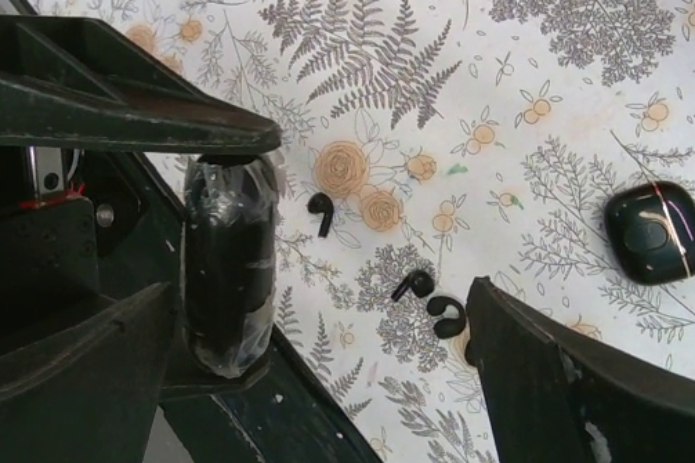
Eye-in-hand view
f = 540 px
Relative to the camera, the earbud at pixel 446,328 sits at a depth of 0.34m.
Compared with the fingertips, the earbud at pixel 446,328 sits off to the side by 0.08m to the right.
